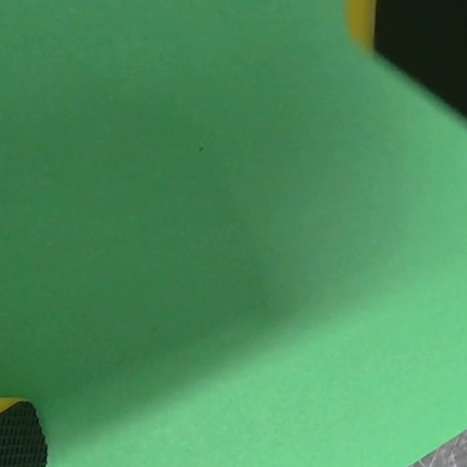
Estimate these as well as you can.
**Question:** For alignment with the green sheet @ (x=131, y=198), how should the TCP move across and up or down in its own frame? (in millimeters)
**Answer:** left 22 millimeters, then up 35 millimeters

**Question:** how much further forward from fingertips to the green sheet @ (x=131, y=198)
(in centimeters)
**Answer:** 1.8 centimeters

